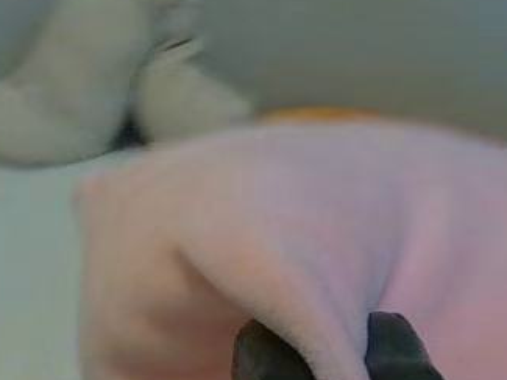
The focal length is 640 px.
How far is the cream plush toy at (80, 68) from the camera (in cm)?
93.5
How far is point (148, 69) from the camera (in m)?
0.979
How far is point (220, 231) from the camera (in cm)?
9.4
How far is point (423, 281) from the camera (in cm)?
12.4
